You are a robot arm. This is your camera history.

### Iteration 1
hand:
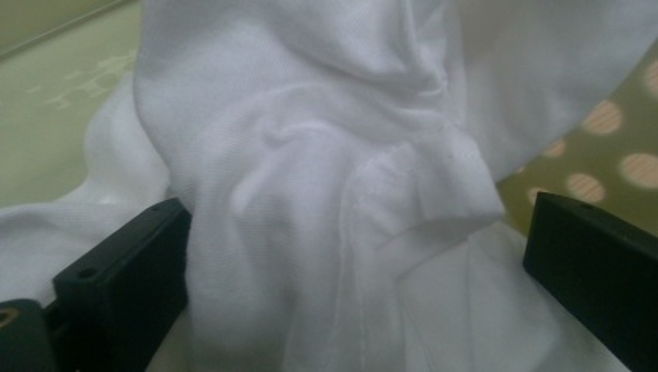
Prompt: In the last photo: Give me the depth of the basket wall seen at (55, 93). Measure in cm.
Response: about 12cm


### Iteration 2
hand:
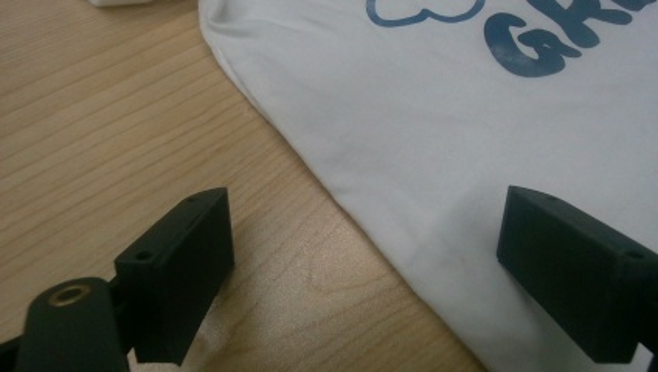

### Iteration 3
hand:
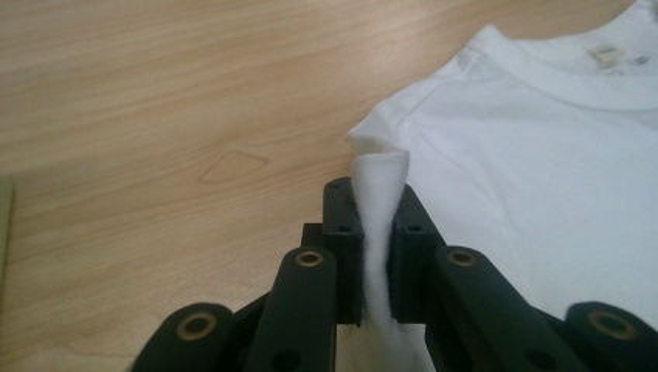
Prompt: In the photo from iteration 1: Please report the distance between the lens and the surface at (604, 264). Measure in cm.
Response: about 7cm

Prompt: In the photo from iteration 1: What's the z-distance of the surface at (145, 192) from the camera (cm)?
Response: about 9cm

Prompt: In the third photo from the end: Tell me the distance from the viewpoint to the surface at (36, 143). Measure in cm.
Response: about 12cm

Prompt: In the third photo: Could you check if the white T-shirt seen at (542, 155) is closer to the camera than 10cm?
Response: no

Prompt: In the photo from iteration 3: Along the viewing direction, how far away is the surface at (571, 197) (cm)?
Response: about 14cm

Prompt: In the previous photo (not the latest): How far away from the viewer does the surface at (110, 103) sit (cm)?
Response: about 13cm

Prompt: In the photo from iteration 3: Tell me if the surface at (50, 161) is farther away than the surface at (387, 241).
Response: yes

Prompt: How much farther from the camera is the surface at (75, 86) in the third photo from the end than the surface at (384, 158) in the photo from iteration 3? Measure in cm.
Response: 3cm

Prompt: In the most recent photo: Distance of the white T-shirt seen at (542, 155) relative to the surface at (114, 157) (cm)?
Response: about 20cm

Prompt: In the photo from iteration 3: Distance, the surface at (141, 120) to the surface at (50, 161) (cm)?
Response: about 4cm

